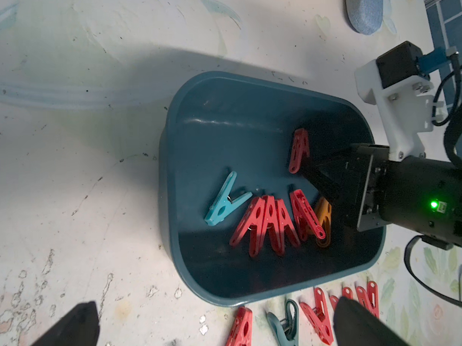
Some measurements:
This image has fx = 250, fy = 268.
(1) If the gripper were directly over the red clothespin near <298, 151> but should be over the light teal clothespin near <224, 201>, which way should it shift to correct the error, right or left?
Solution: left
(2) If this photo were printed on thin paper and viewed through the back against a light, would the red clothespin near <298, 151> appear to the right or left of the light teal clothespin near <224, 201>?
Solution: left
